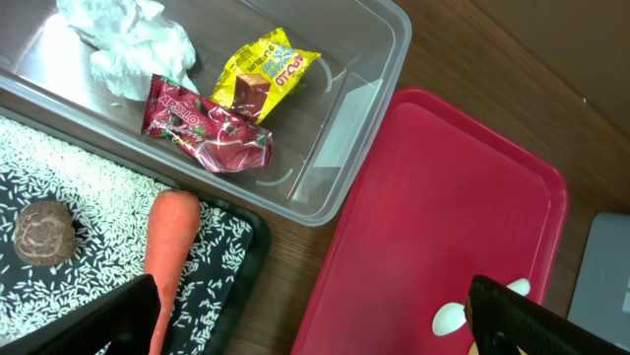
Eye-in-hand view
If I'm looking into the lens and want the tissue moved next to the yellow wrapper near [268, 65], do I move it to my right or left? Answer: left
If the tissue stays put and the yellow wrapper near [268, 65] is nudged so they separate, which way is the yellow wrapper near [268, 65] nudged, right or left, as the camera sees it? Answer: right
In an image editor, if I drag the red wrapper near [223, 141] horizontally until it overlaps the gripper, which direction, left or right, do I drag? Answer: right
